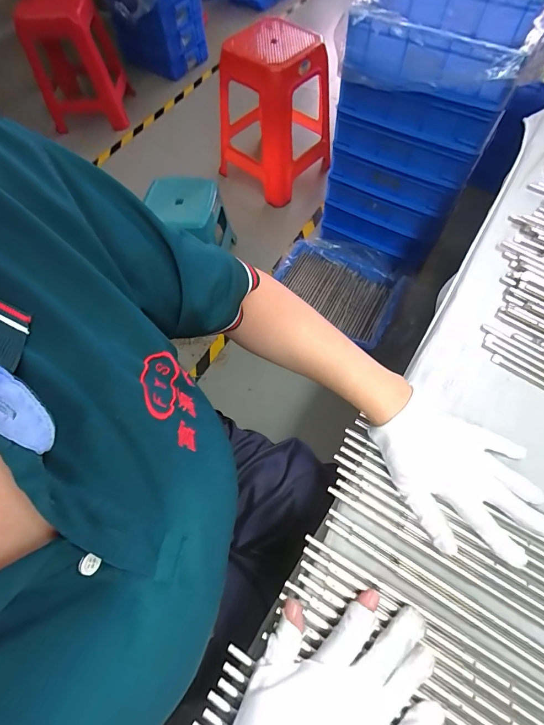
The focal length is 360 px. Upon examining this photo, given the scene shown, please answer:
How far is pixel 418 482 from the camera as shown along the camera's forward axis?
323 millimetres

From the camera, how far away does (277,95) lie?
1313 millimetres

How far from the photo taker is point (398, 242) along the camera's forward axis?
4.070 ft

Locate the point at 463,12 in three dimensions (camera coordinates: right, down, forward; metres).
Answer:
(0.520, -0.953, 0.967)

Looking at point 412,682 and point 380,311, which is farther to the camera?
point 380,311

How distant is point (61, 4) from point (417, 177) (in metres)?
1.72

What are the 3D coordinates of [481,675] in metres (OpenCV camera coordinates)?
(0.162, 0.241, 0.284)

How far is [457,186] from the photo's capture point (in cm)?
98.2

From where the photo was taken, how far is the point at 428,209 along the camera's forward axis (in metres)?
1.08

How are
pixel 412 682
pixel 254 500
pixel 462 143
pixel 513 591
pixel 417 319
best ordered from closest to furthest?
pixel 412 682 < pixel 513 591 < pixel 254 500 < pixel 462 143 < pixel 417 319

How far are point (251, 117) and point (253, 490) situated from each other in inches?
70.37

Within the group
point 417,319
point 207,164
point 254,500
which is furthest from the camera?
point 207,164

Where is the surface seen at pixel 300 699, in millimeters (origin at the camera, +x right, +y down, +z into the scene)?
(20, 231, 253)

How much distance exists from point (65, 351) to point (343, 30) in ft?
3.65

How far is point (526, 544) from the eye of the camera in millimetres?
319

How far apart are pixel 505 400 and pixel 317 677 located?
0.31m

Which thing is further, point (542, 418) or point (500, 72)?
point (500, 72)

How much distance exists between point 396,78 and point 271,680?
1144mm

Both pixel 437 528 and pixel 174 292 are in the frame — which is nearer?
pixel 174 292

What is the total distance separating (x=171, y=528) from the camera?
219 millimetres

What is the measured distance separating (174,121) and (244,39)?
2.455 ft

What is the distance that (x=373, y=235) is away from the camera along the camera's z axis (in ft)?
4.21

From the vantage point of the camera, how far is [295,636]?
27.7 cm
